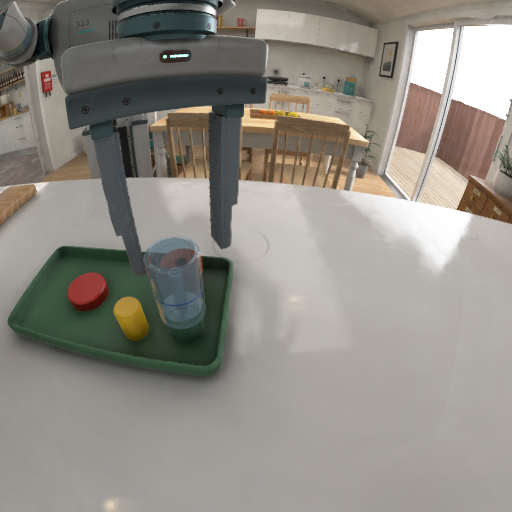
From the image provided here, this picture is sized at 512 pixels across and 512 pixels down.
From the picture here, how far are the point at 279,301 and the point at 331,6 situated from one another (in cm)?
461.5

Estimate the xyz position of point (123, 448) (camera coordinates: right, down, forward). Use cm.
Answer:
(-9.5, 13.8, 13.9)

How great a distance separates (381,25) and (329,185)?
3255 millimetres

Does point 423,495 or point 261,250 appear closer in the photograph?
point 423,495

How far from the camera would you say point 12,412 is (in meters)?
0.131

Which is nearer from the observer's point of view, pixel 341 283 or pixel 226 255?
pixel 341 283

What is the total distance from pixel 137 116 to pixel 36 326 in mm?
807

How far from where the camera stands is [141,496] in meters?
0.114

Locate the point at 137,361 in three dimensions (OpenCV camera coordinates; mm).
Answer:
(-92, 82, 182)

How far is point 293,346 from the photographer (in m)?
0.222

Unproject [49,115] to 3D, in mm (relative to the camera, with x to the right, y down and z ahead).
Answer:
(-2747, -1869, 2434)

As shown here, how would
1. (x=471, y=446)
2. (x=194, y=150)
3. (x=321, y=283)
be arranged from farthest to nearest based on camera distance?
(x=194, y=150) > (x=321, y=283) > (x=471, y=446)

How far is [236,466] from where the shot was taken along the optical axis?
14.1cm

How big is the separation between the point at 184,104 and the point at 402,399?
10.84 inches

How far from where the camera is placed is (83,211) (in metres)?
0.371

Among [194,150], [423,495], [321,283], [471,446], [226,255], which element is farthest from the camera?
[194,150]

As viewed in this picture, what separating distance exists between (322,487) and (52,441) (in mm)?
203

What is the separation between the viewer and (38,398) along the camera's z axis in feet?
0.491

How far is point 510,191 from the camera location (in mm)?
977

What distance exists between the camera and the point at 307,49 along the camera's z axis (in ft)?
10.381

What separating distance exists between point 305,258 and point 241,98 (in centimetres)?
20.5

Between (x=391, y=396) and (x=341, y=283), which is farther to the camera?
(x=341, y=283)

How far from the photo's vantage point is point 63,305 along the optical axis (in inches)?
8.80
